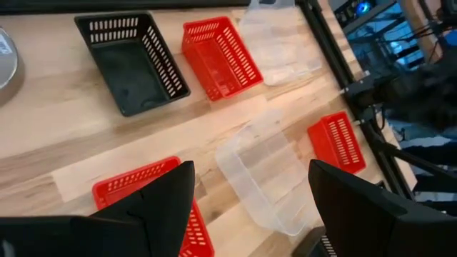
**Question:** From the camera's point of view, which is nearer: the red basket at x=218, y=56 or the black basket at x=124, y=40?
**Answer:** the black basket

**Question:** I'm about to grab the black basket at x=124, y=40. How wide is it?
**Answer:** 11.1 centimeters

